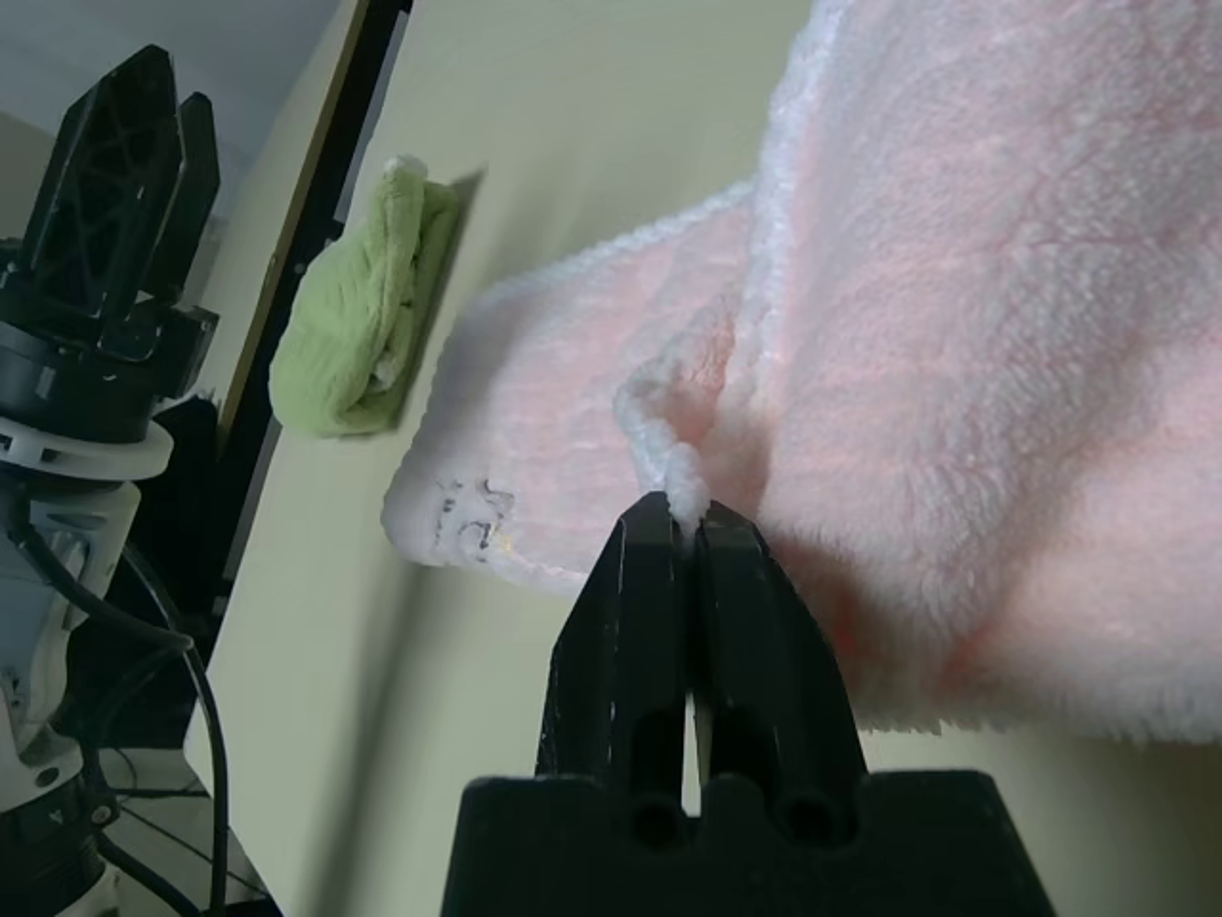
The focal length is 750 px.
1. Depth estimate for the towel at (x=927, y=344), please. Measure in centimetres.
About 11.4 cm from the camera.
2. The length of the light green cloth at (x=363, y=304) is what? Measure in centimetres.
15.6 cm or so.
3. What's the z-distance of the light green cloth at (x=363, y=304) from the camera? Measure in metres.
About 0.416 m from the camera.
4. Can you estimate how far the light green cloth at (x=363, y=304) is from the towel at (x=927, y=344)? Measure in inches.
Approximately 14.1 in.
